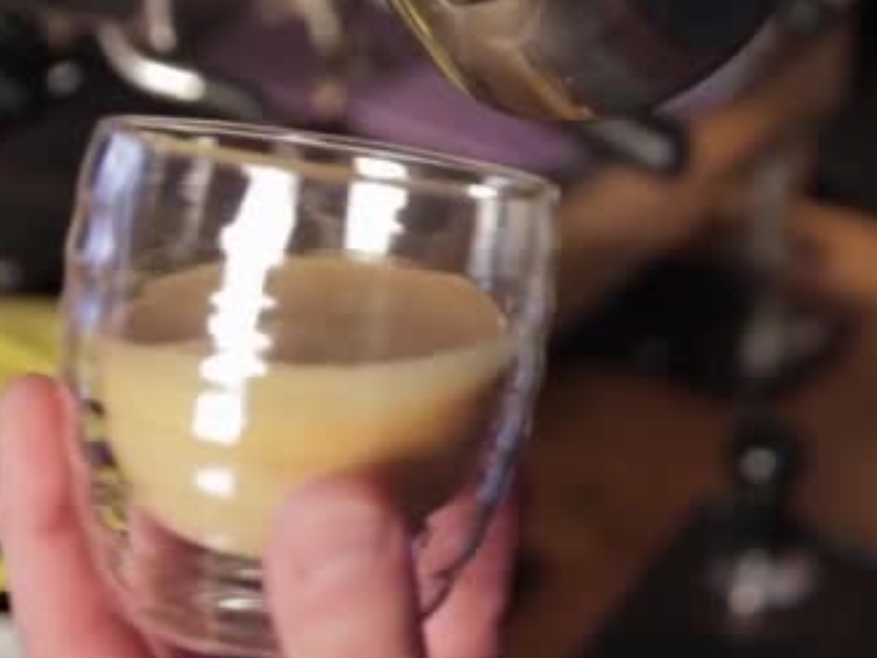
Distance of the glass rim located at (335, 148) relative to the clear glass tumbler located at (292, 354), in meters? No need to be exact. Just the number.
0.06
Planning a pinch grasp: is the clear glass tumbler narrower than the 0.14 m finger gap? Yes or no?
yes
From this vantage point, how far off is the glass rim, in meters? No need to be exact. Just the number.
0.48
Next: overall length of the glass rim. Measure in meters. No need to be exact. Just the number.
0.08
